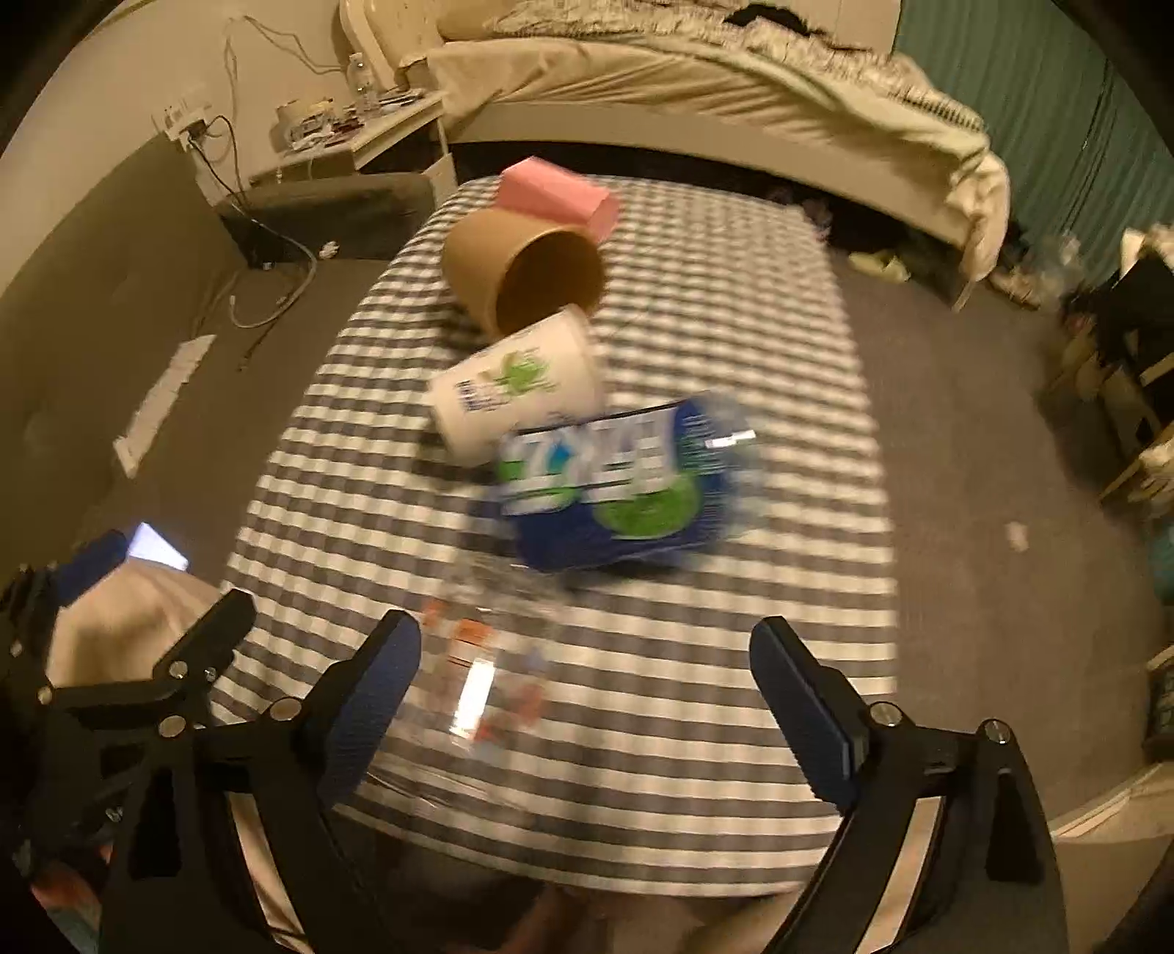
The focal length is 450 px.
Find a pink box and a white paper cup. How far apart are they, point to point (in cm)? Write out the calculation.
Pink box: pixel (536, 187), depth: about 30.7 cm
White paper cup: pixel (540, 376), depth: about 20.5 cm
Difference in the image plane: about 19.6 cm
Depth difference = 30.7 - 20.5 = 10.2 cm
Total distance = sqrt(difference in the image plane^2 + depth difference^2) = sqrt(19.6^2 + 10.2^2) = 22.1 cm
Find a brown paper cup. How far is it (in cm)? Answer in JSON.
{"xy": [527, 269], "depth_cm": 27.2}
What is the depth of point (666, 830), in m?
0.164
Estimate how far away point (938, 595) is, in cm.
70.1
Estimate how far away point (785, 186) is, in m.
1.141
